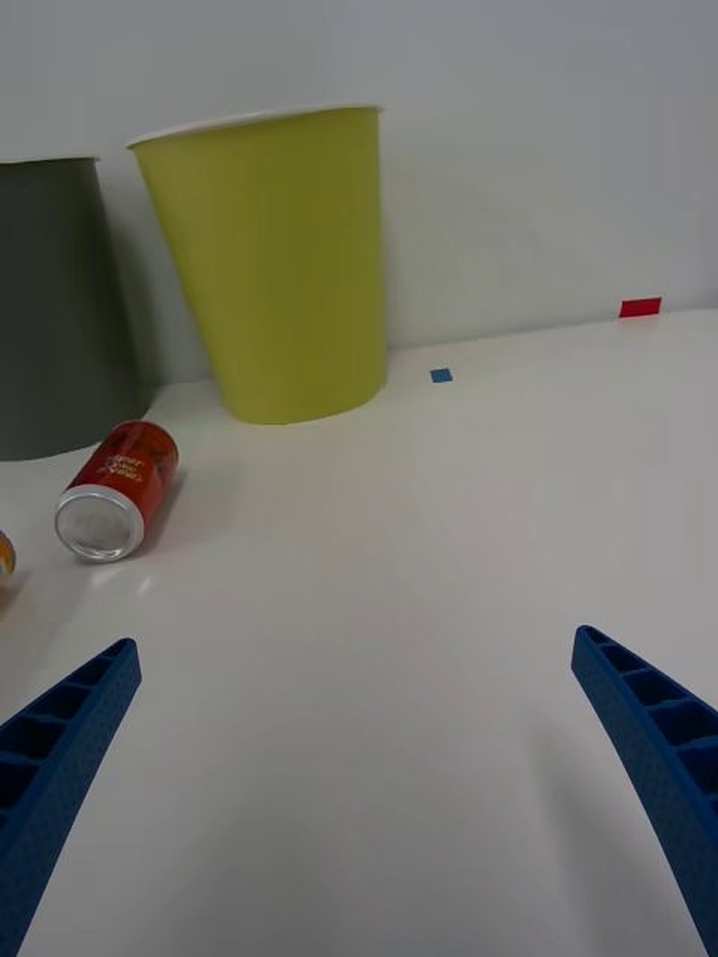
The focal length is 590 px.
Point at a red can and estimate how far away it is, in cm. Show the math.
Position in the image: (118, 489)
Opposite edges: (83, 466), (154, 518)
Span in the image = √((154 − 83)² + (518 − 466)²) = 88 px
Physical span ≈ 5.3 cm
Depth = focal length × physical span ÷ span in the image = 590 × 5.3 ÷ 88 = 35.5 cm
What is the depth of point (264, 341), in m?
0.477
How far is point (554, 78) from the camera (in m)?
0.537
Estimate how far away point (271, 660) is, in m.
0.267
